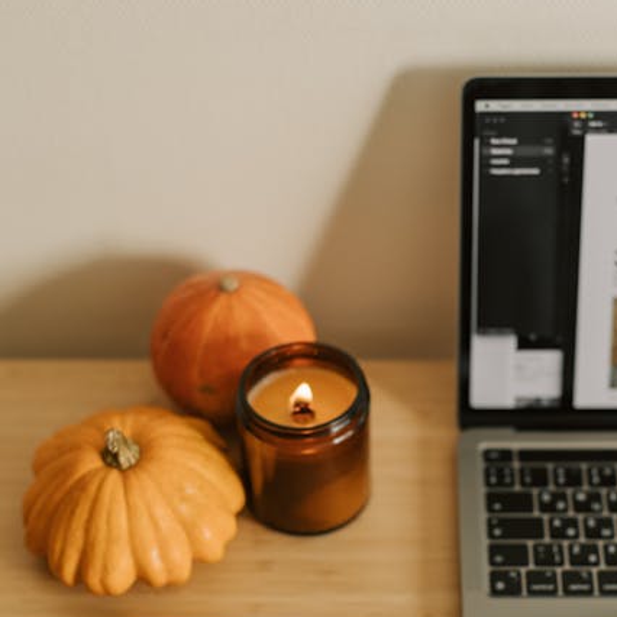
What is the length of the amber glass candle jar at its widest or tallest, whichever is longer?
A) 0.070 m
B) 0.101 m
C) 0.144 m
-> B)
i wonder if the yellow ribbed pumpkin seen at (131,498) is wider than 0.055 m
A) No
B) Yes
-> B)
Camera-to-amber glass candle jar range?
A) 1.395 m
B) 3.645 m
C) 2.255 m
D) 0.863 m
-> D)
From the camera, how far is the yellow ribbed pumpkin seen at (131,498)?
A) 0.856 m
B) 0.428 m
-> A)
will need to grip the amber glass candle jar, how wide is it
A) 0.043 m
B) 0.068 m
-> B)
